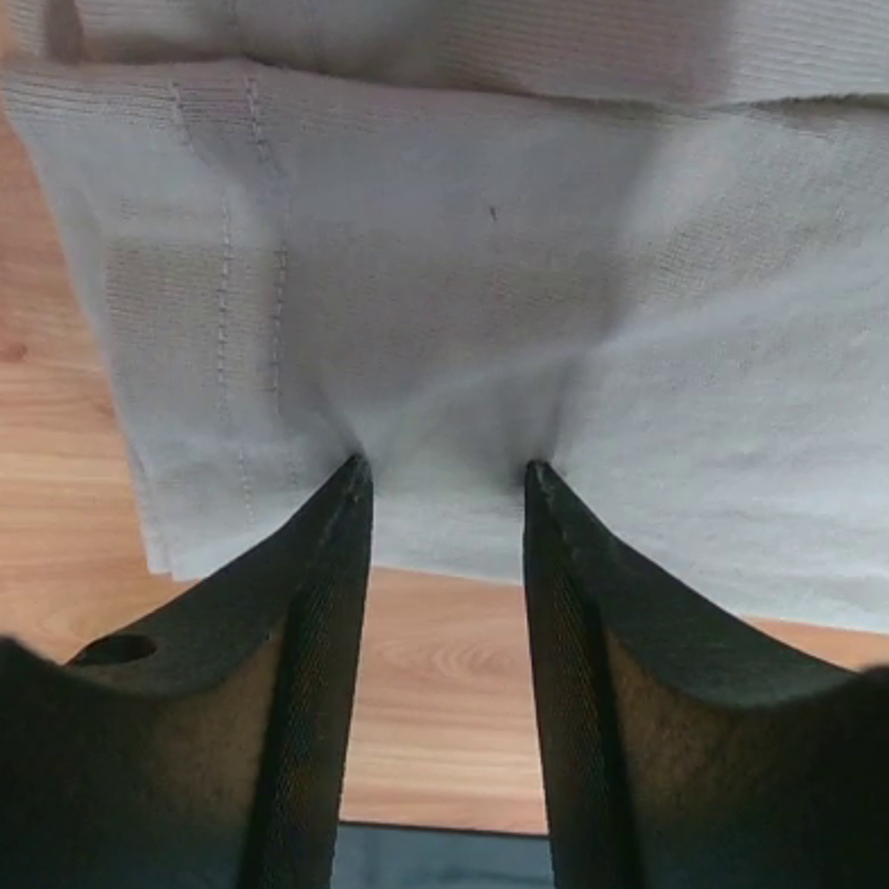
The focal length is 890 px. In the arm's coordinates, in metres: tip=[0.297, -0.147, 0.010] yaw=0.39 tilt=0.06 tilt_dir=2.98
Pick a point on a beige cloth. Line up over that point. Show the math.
Beige cloth: at (731, 270)
Spot straight below the gripper: (445, 487)
Offset right in the image ~ 0.035 m
Offset up in the image ~ 0.053 m
Image right, in the arm's axes = (cos(yaw), sin(yaw)) = (cos(0.39), sin(0.39)) = (0.925, 0.380)
Image up, in the arm's axes = (-sin(yaw), cos(yaw)) = (-0.380, 0.925)
Move = offset right * image right + offset up * image up = 0.035 * (0.925, 0.380) + 0.053 * (-0.380, 0.925) = (0.012, 0.062) m
Target = tip + move = (0.297, -0.147) + (0.012, 0.062) = (0.309, -0.085) m
Length of the move = sqrt(0.012**2 + 0.062**2) = 0.063 m
Lined up before the move (within 0.02 m)? 0.063 >= 0.02, so no
